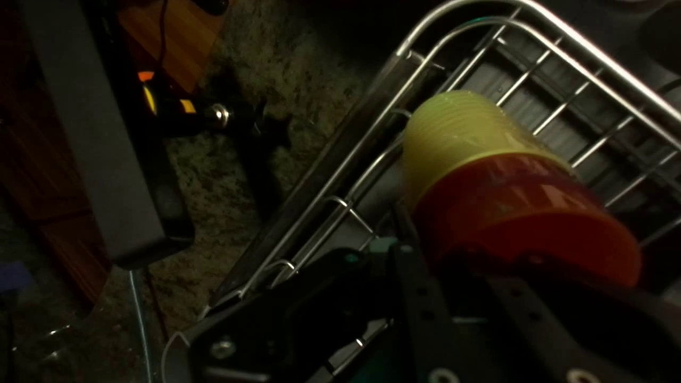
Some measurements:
Q: What's the camera depth reading for the red-yellow cup at (x=510, y=183)? No need to be exact. Tell me briefly.
A: Looks like 135 mm.
Q: Give the depth of point (x=327, y=192) relative to the camera. No need to be exact. Tell me briefly.
A: Depth: 301 mm.
Q: How far does the red-yellow cup at (x=510, y=183) sit from the dish rack at (x=609, y=64)? No need to be exact. Answer in a sentence.
A: It's about 89 mm.
Q: What's the front-to-back distance from the dish rack at (x=609, y=64) to point (x=41, y=307), relative to the camera? No need to be exact. Tell me briefly.
A: By about 559 mm.
Q: What is the depth value of point (x=536, y=81)? No need to be exact. Tell me briefly.
A: Close to 258 mm.
Q: Range to point (x=334, y=85)? No need to be exact. Tell me briefly.
A: Somewhere near 369 mm.
Q: Can you tell how far point (x=580, y=165) is from the camera? No need to be exact. Tell me briefly.
A: 259 mm.
Q: Point (x=558, y=200) or point (x=335, y=227), which one's closer? Answer in a sentence.
A: Point (x=558, y=200) is nearer.
